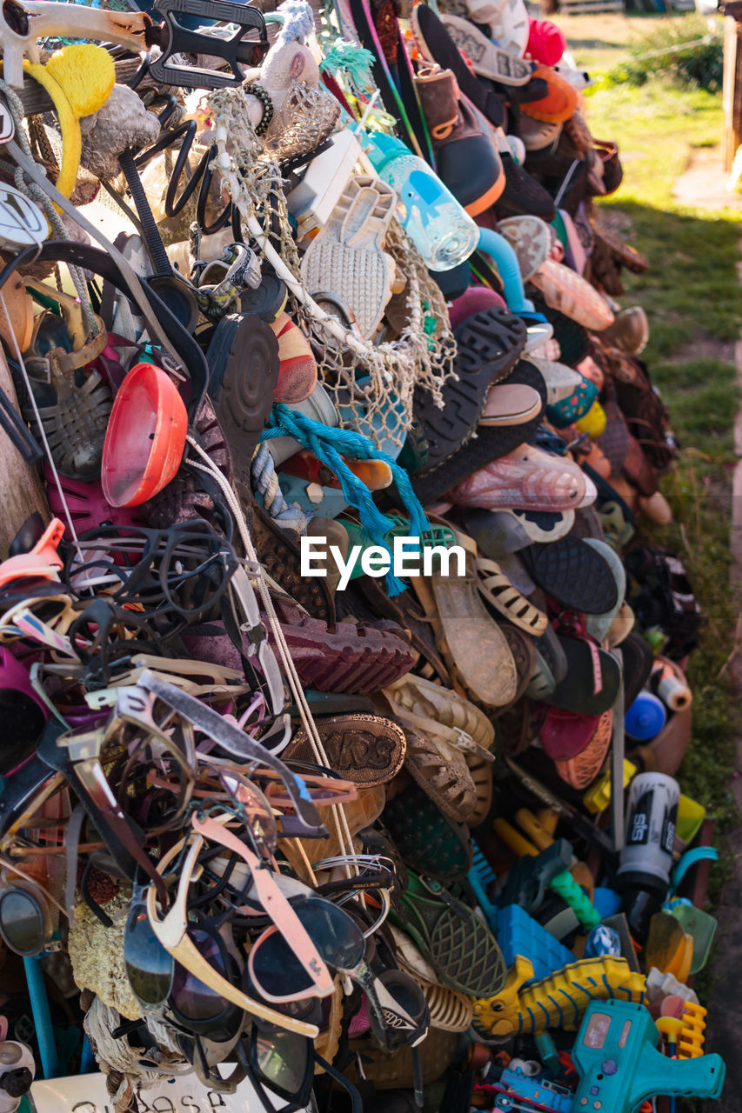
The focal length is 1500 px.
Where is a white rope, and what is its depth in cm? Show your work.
Pixel: (280, 643)
Edge pixels: (190, 436), (357, 869)
Apparent span = √((357 − 190)² + (869 − 436)²) = 464 px
Actual span ≈ 55.4 cm
Distance = focal length × actual span / apparent span = 1500 × 55.4 / 464 = 179.1 cm
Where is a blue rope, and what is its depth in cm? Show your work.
Pixel: (348, 481)
Edge pixels: (278, 403), (417, 536)
Apparent span = √((417 − 278)² + (536 − 403)²) = 192 px
Actual span ≈ 25.8 cm
Distance = focal length × actual span / apparent span = 1500 × 25.8 / 192 = 201.6 cm
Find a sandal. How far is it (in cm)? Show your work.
Pixel: (468, 633)
Edge pixels: (457, 533), (499, 704)
Apparent span = √((499 − 457)² + (704 − 533)²) = 176 px
Actual span ≈ 26.7 cm
Distance = focal length × actual span / apparent span = 1500 × 26.7 / 176 = 227.6 cm
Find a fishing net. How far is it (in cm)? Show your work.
Pixel: (329, 335)
Edge pixels: (205, 98), (409, 425)
Apparent span = √((409 − 205)² + (425 − 98)²) = 385 px
Actual span ≈ 54.3 cm
Distance = focal length × actual span / apparent span = 1500 × 54.3 / 385 = 211.6 cm
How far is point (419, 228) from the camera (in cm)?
239.9
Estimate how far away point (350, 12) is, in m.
2.588
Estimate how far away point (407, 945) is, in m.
2.029
